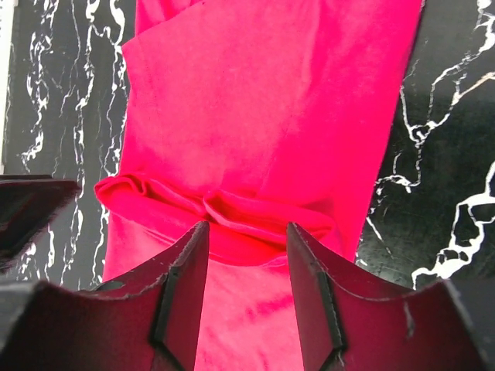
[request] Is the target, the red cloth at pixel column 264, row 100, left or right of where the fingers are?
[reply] right
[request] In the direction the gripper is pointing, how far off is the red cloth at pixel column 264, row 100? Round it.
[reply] 11 cm
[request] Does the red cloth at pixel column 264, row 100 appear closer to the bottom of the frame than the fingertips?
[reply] no
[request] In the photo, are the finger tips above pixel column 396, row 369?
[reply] yes
